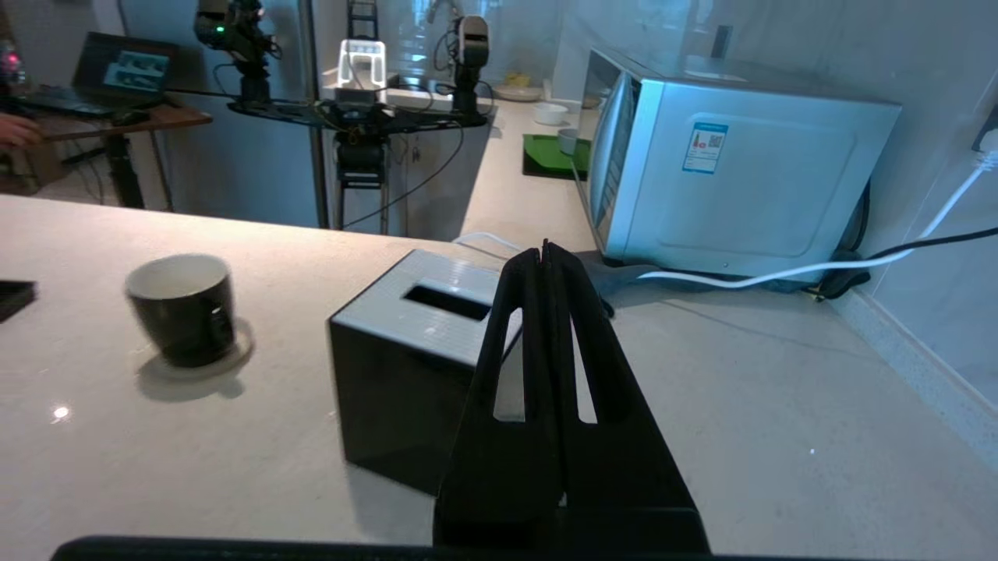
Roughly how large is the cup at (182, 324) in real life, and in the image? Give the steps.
Real size ≈ 12.1 cm
Edges: (173, 255), (189, 368)
Size in pixels = sqrt((189 - 173)^2 + (368 - 255)^2) = 114 px
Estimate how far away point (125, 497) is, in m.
0.387
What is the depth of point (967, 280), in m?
0.572
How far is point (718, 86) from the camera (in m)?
0.641
